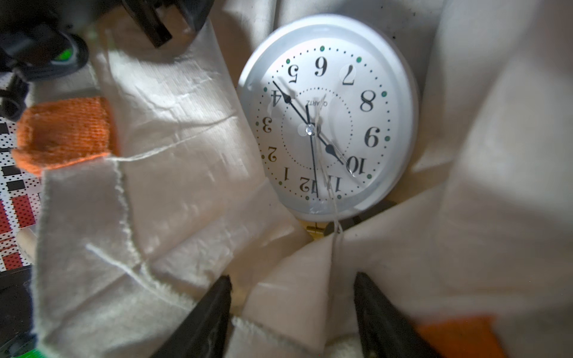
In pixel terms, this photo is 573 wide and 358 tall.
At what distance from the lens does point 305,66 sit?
14.4 centimetres

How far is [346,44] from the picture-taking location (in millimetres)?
125

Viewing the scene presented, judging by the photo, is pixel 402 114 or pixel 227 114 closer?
pixel 402 114

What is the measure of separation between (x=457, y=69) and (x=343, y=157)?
0.082m

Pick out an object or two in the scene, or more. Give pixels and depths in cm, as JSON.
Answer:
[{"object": "white clock", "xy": [329, 123], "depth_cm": 14.8}]

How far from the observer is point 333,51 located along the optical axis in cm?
13.2

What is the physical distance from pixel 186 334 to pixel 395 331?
6.5cm

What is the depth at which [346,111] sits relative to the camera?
14.0cm

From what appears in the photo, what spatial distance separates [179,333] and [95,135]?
0.102 metres

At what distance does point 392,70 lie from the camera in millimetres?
116

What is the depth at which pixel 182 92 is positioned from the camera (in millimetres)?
142

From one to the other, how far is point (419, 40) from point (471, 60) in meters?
0.031

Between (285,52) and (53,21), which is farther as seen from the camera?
(285,52)

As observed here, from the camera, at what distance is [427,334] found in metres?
0.073

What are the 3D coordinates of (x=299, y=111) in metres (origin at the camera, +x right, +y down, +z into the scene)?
(0.009, -0.047, 0.155)

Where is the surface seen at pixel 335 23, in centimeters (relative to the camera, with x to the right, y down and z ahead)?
(2.9, -8.6, 12.1)

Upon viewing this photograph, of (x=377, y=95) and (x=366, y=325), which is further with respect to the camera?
(x=377, y=95)

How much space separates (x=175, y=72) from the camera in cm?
14.3
